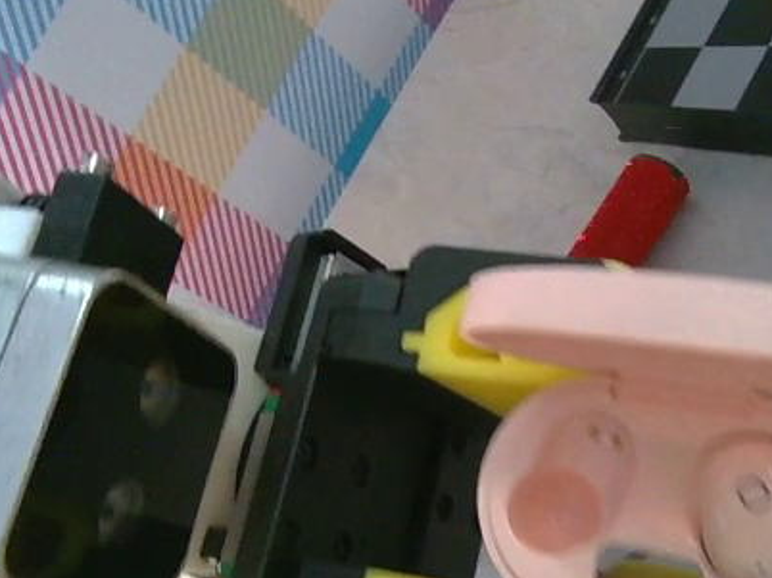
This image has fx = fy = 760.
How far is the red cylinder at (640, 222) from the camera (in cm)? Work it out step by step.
True span ≈ 3.9 cm
Endpoints: (605, 199), (662, 237)
Span in the image = √((662 - 605)² + (237 - 199)²) = 69 px
Depth = focal length × true span / span in the image = 760 × 3.9 / 69 = 43.0 cm
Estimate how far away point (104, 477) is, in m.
0.10
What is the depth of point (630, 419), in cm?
11.9
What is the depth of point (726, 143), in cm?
42.6
